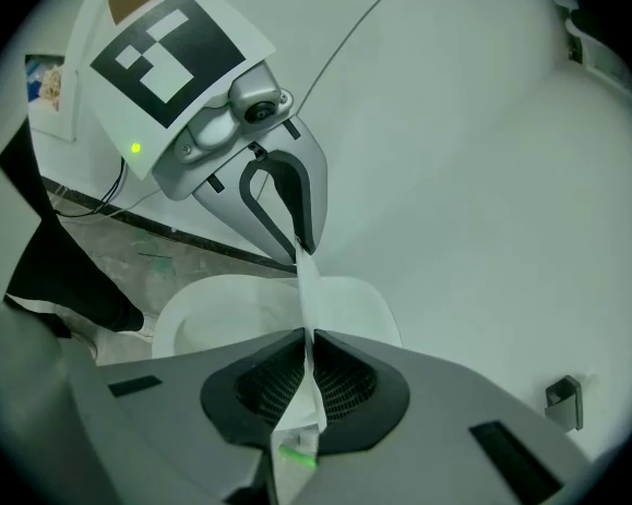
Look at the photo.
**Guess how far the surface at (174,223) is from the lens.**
0.601 meters or so.

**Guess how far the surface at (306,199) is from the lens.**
0.129 meters or so.

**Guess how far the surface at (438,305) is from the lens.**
0.566 meters or so.

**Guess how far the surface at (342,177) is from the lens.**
0.628 meters or so.

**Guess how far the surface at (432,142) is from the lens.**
0.533 meters or so.

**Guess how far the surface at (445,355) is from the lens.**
0.483 meters or so.

